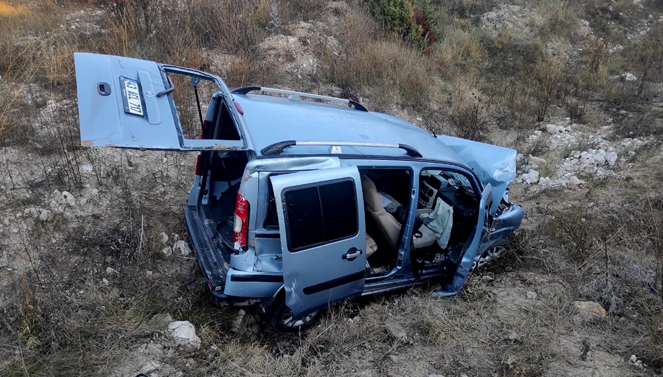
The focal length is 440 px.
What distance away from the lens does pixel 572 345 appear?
3.77 meters

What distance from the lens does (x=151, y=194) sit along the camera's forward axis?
17.1ft

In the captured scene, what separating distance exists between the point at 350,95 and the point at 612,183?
4.52m

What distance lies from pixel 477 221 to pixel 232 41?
5.66 metres

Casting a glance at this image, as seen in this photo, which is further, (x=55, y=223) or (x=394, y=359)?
(x=55, y=223)

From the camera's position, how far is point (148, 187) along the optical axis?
5.29 meters

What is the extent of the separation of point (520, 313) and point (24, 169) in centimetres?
550

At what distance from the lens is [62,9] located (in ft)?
26.4

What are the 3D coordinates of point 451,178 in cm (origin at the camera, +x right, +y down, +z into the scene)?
(138, -12, 502)

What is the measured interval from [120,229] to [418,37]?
24.2 feet

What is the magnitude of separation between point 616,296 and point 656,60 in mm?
9488

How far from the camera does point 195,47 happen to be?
7.33 m

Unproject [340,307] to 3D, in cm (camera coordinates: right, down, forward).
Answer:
(8, 107, 394)

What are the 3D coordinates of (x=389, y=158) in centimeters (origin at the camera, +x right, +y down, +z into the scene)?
(48, -25, 364)

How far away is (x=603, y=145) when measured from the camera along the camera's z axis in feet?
26.5

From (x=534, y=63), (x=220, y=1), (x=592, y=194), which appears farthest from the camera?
(x=534, y=63)

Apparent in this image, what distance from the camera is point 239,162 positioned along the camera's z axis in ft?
14.3

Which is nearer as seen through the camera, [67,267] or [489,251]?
[67,267]

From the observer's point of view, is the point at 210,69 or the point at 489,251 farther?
the point at 210,69

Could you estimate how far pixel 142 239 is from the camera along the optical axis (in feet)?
13.5

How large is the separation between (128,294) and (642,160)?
7827 millimetres

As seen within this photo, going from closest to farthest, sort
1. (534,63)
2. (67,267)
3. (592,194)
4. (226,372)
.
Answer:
1. (226,372)
2. (67,267)
3. (592,194)
4. (534,63)

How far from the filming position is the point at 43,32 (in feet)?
23.6
